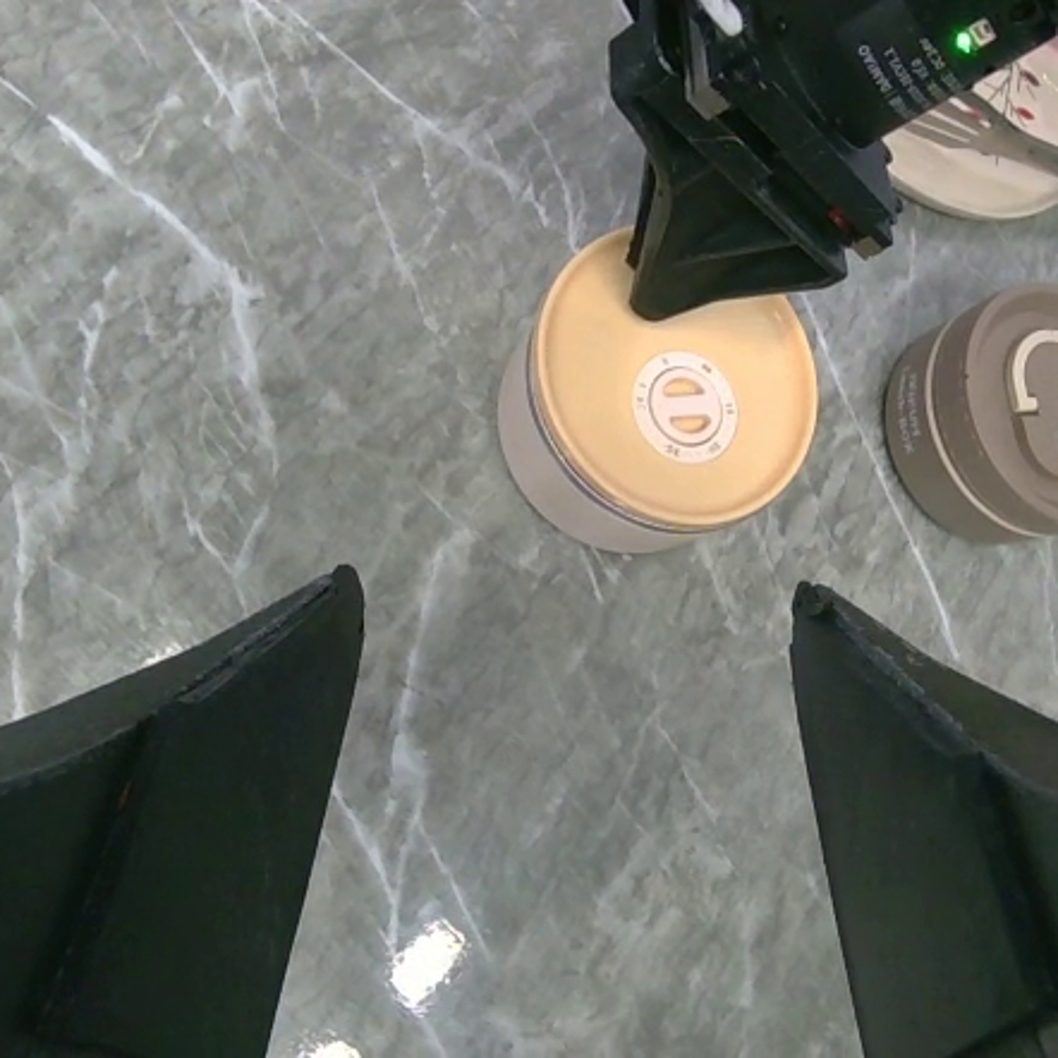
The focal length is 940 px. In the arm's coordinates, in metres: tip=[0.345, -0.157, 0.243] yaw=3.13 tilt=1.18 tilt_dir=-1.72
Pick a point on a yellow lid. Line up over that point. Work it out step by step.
Yellow lid: at (688, 412)
Where the gripper would land: (402, 684)
Gap right in the picture ≈ 0.088 m
Gap up in the picture ≈ 0.097 m
Picture right, in the arm's axes = (cos(yaw), sin(yaw)) = (cos(3.13), sin(3.13)) = (-1.000, 0.012)
Picture up, in the arm's axes = (-sin(yaw), cos(yaw)) = (-0.012, -1.000)
Move = gap right * picture right + gap up * picture up = 0.088 * (-1.000, 0.012) + 0.097 * (-0.012, -1.000) = (-0.089, -0.096) m
Target = tip + move = (0.345, -0.157) + (-0.089, -0.096) = (0.256, -0.253) m
Distance to move = sqrt((-0.089)^2 + (-0.096)^2) = 0.131 m
Lined up before moving (within 0.02 m)? 0.131 >= 0.02, so no
